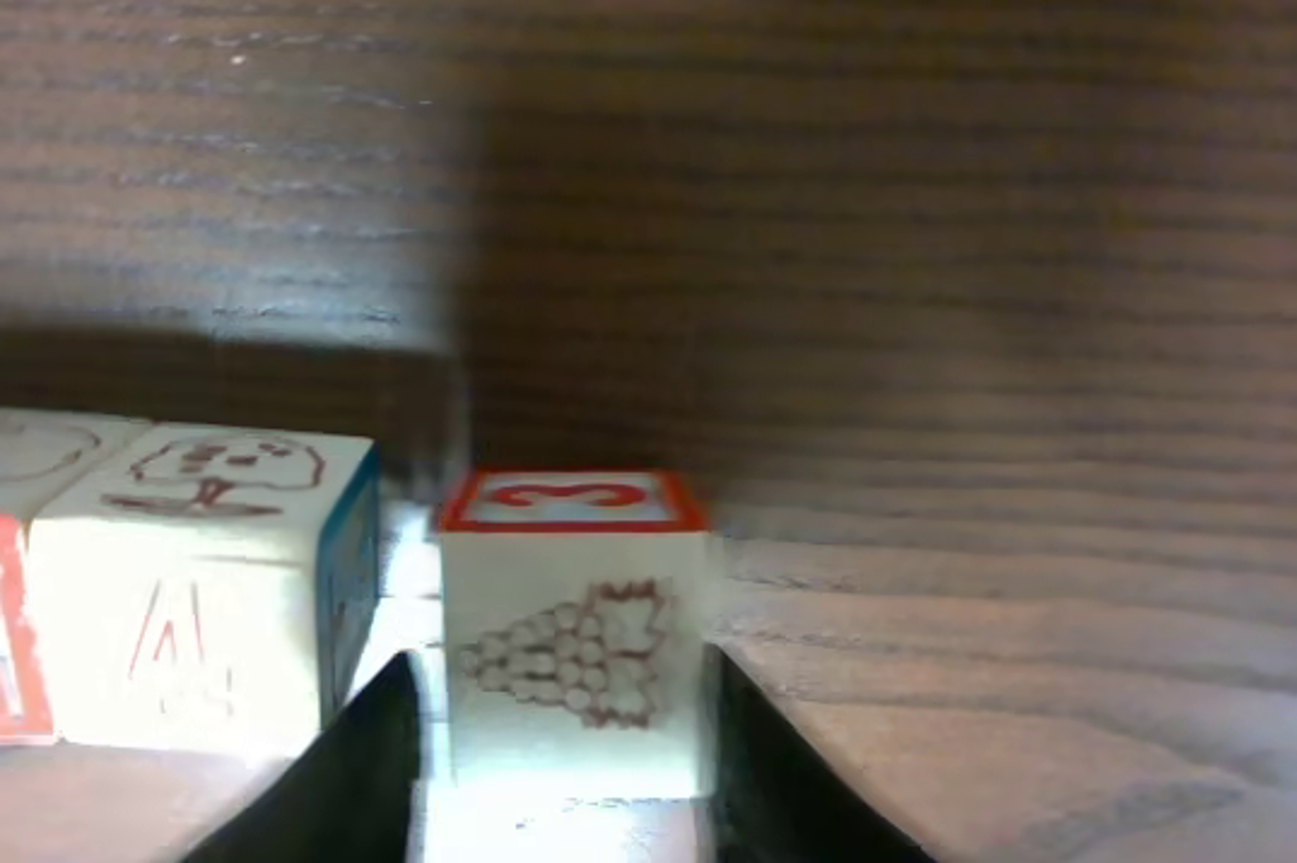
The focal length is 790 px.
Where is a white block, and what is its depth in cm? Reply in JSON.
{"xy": [203, 553], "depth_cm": 8.2}
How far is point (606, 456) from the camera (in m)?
0.110
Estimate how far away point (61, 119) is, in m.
0.095
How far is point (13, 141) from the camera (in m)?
0.096
